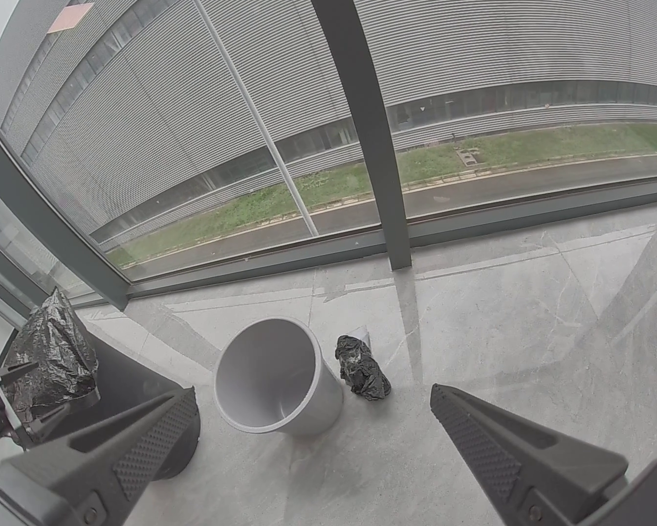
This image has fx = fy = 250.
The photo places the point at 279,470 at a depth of forty-nine centimetres.
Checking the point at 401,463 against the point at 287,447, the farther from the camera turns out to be the point at 287,447.
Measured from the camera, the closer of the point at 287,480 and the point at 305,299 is the point at 287,480.
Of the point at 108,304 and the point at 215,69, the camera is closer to the point at 215,69.
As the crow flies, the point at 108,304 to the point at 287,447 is one hundred fifty-four centimetres.
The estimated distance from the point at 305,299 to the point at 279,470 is fifty centimetres.
